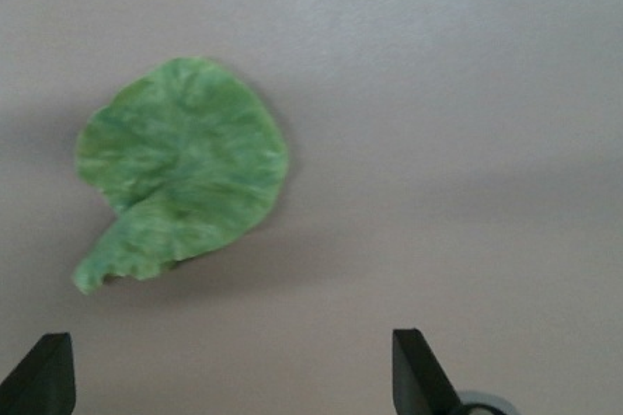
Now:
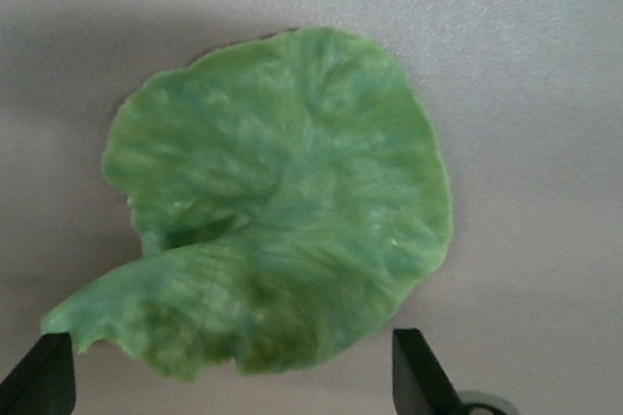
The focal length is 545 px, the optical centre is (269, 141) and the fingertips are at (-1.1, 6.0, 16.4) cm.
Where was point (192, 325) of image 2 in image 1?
[149, 244]
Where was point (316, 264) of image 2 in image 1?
[212, 192]
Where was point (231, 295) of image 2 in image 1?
[163, 219]
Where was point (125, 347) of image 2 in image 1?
[119, 272]
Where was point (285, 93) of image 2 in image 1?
[163, 101]
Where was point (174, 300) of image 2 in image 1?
[137, 234]
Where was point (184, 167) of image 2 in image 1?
[123, 160]
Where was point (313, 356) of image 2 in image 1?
[220, 241]
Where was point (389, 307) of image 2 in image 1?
[264, 205]
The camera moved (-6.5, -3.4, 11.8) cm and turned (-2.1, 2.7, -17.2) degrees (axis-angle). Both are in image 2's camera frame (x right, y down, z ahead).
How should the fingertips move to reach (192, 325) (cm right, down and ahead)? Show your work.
Match in image 1: (149, 244)
Lens distortion: small
Corrected for the turn = (149, 244) rotated by (2.1, -2.7, 17.2) degrees = (100, 181)
Disparity in y = 181 − 325 = -144 px
Pixels from centre = 181 − 141 = 40 px
Depth = (focal length × move down − pixels from centre × move ahead) / disparity = (545 × (-3.4) − 40 × 11.8) / (-144) = (-1853 − 472) / (-144) = -2325 / (-144) = 16.1 cm
Right of the camera = (x − centre x) × depth / focal length = (192 − 269) × 16.1 / 545 = -2.3 cm
Down from the camera = (y − centre y) × depth / focal length = (325 − 141) × 16.1 / 545 = 5.4 cm
Offset = (right, down, depth) − fingertips = (-2.3, 5.4, 16.1) − (-1.1, 6.0, 16.4) = (-1.2, -0.6, -0.3) cm
Is that point where the fingertips would close? yes
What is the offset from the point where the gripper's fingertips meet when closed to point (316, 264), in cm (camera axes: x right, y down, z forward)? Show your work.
Match in image 1: (212, 192)
Lens distortion: small
Corrected for the turn = (212, 192) rotated by (2.1, -2.7, 17.2) degrees = (177, 149)
Disparity in x = 177 − 316 = -139 px
Pixels from centre = 177 − 269 = -92 px
Depth = (focal length × move right − pixels from centre × move ahead) / disparity = (545 × (-6.5) − (-92) × 11.8) / (-139) = (-3542.5 − (-1085.6)) / (-139) = -2456.9 / (-139) = 17.7 cm
Right of the camera = (x − centre x) × depth / focal length = (316 − 269) × 17.7 / 545 = 1.5 cm
Down from the camera = (y − centre y) × depth / focal length = (264 − 141) × 17.7 / 545 = 4.0 cm
Offset = (right, down, depth) − fingertips = (1.5, 4.0, 17.7) − (-1.1, 6.0, 16.4) = (2.6, -2.0, 1.3) cm
Is that point where the fingertips would close? maybe
